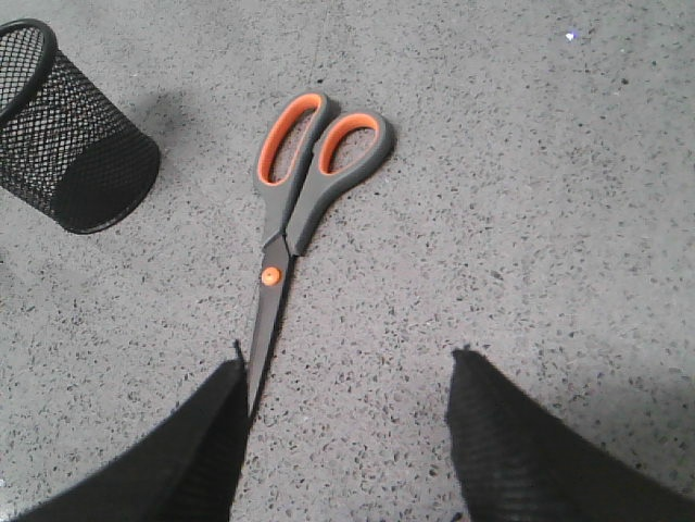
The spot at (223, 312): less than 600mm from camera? yes
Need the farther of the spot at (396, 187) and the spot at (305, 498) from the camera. the spot at (396, 187)
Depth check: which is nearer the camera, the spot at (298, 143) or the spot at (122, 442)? the spot at (122, 442)
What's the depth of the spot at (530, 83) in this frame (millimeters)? 288mm
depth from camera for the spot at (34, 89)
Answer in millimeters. 265mm
